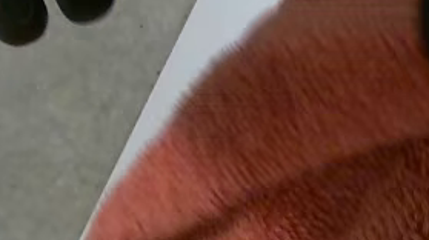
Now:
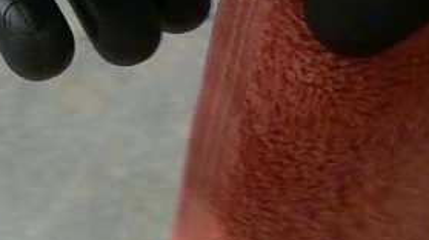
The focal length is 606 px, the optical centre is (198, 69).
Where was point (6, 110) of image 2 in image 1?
out of view
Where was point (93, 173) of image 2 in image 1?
out of view
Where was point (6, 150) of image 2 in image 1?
out of view
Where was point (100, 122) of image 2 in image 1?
out of view
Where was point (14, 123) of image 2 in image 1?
out of view
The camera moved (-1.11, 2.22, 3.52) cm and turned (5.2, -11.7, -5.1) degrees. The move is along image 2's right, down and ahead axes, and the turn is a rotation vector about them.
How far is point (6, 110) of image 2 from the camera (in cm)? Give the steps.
Same point in image 1: out of view, so can't triangulate
Depth ≈ 44.8 cm
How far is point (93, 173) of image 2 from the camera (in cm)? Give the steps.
Same point in image 1: out of view, so can't triangulate
Depth ≈ 45.5 cm
